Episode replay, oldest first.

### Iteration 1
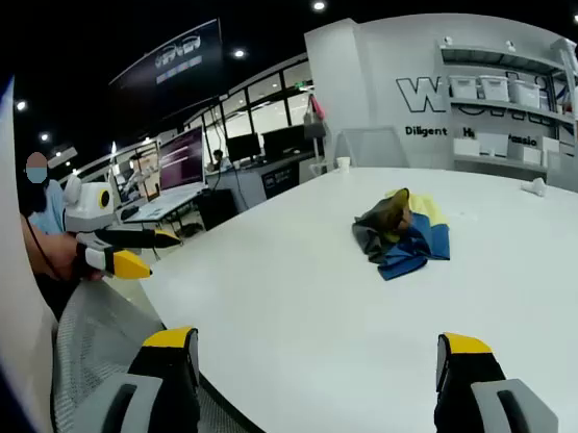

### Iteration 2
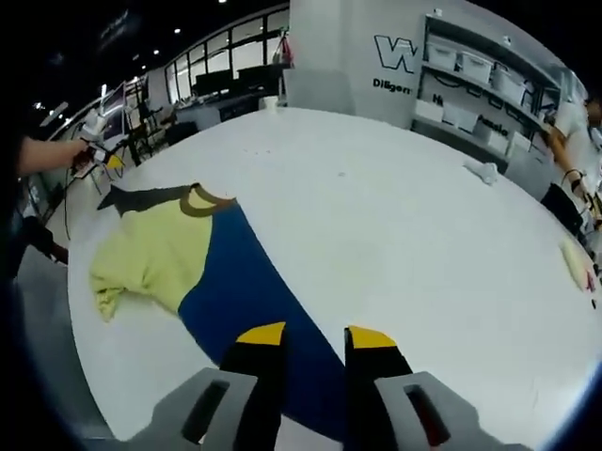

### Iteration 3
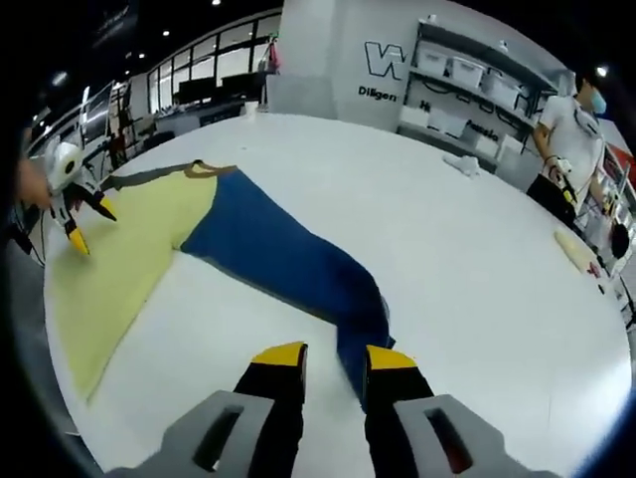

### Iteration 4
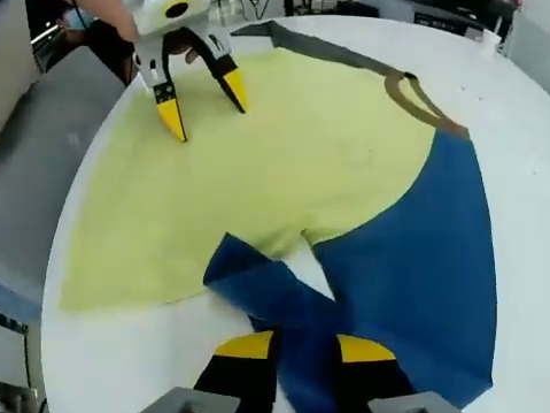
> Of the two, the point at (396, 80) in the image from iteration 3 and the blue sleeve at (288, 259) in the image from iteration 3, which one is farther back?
The point at (396, 80) in the image from iteration 3
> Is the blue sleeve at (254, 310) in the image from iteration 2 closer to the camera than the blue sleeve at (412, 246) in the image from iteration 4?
No
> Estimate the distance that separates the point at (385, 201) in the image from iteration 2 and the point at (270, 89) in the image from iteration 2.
2578 millimetres
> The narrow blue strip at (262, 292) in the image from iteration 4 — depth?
132 millimetres
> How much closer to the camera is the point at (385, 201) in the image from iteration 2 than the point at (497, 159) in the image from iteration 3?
1024 millimetres
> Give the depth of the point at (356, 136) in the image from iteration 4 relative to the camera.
209 millimetres
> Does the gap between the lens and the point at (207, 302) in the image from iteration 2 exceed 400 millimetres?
No
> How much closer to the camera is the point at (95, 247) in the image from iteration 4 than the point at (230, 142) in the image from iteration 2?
366 millimetres
